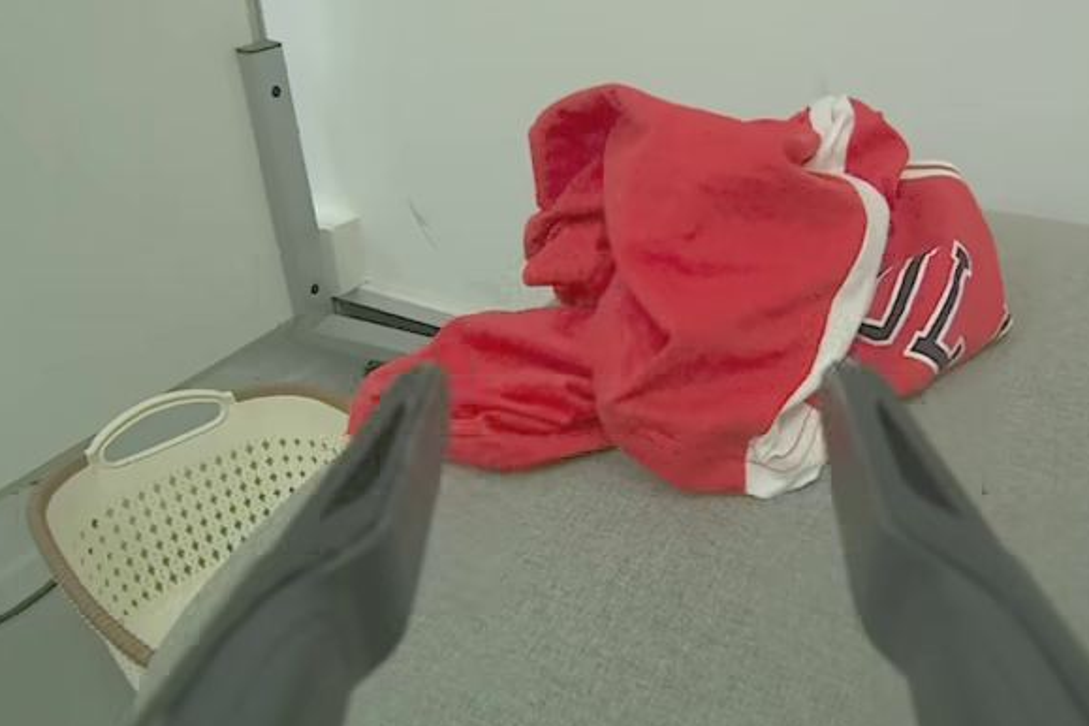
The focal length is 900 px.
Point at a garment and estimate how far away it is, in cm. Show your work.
Location: (715, 281)
Endpoints: (673, 488), (697, 109)
Apparent size = √((697 − 673)² + (488 − 109)²) = 380 px
Physical size ≈ 14.4 cm
Distance = focal length × physical size ÷ apparent size = 900 × 14.4 ÷ 380 = 34.1 cm
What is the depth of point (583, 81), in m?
0.836
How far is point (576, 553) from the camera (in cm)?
31.0
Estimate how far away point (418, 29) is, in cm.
90.0
